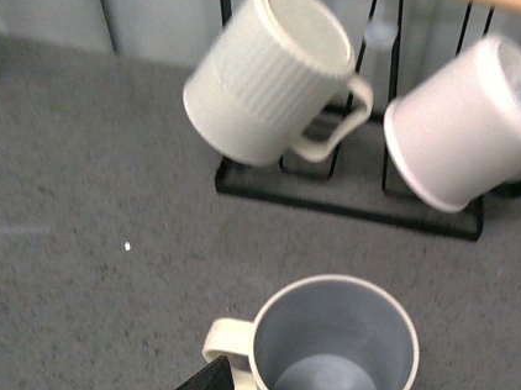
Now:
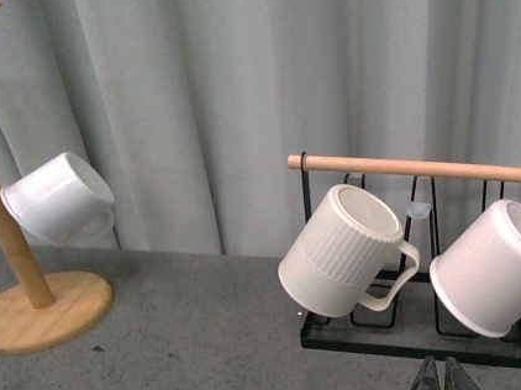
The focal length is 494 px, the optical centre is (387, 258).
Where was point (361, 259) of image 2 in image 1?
[295, 96]
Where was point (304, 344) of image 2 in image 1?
[219, 190]
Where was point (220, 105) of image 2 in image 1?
out of view
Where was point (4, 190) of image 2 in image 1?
out of view
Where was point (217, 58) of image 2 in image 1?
out of view
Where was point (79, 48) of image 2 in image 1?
out of view
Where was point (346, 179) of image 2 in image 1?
out of view
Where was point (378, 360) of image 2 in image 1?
[309, 218]
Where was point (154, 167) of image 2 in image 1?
out of view
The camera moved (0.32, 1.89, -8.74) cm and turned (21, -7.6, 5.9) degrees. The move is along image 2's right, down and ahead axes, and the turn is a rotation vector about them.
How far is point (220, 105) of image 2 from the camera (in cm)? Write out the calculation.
Match in image 1: out of view, so can't triangulate
Depth by eye ≈ 55.1 cm
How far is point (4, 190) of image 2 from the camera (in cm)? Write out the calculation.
Match in image 1: out of view, so can't triangulate
Depth by eye ≈ 45.9 cm
